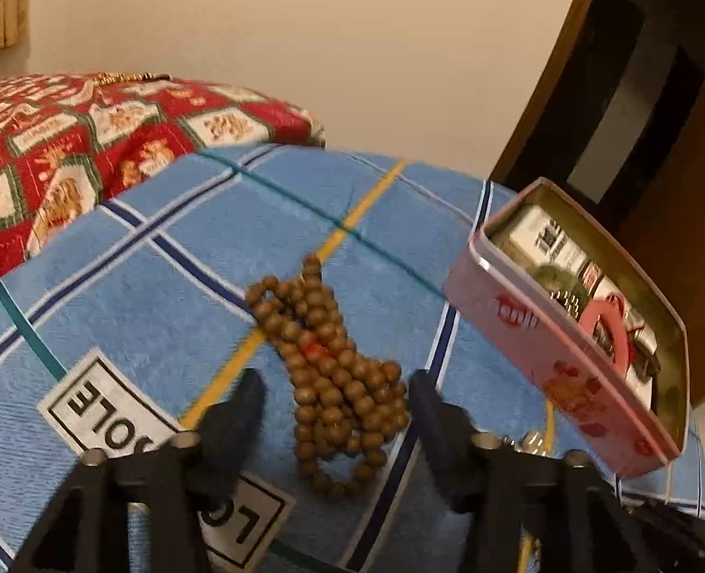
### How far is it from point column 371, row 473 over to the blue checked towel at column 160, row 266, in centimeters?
12.5 centimetres

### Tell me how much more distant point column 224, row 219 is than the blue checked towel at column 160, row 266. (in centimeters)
2.9 centimetres

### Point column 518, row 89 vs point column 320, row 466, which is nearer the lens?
point column 320, row 466

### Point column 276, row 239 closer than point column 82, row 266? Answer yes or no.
no

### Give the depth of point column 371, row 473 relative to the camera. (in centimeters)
10.7 centimetres

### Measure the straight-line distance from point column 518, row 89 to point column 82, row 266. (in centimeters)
124.1 centimetres

